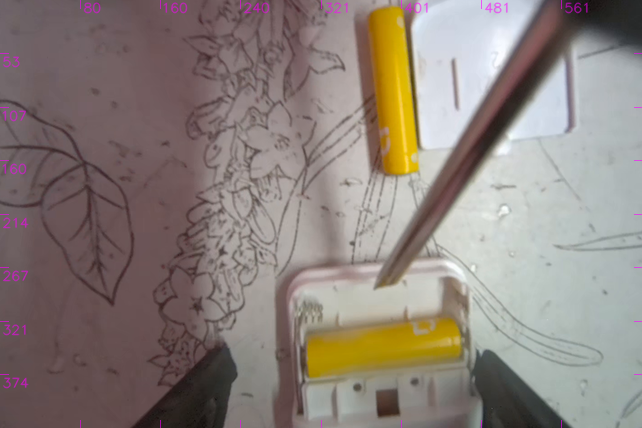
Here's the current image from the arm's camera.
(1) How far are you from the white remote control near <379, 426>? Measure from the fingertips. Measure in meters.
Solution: 0.016
